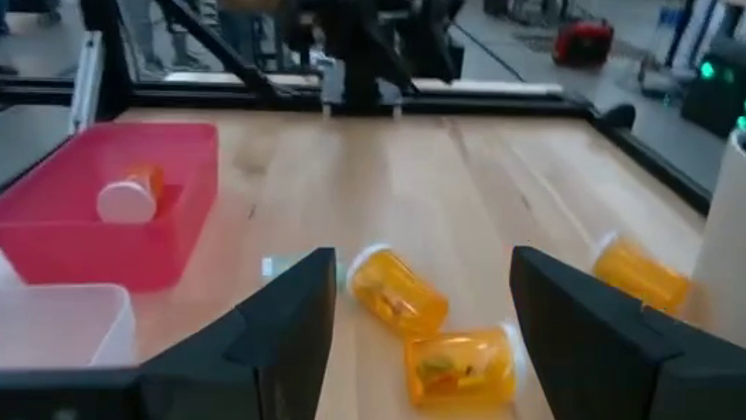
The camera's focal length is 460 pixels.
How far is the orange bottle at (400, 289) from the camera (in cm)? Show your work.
Physical span ≈ 4.1 cm
Edge pixels: (376, 315), (415, 274)
Span in pixels = √((415 − 376)² + (315 − 274)²) = 57 px
Depth = focal length × physical span / span in pixels = 460 × 4.1 / 57 = 33.1 cm
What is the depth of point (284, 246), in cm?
41.2
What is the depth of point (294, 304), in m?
0.074
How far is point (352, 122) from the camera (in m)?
0.679
